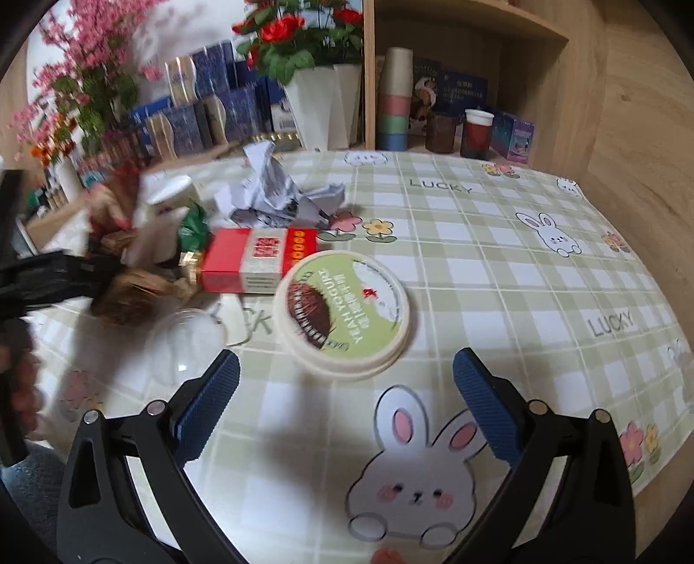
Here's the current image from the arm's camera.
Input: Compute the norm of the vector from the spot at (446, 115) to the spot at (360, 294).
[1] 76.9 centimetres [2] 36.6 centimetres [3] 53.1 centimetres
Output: [3] 53.1 centimetres
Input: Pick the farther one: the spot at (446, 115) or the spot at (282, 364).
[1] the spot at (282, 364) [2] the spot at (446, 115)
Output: [2] the spot at (446, 115)
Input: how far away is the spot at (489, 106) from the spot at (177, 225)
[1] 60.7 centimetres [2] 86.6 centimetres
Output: [2] 86.6 centimetres
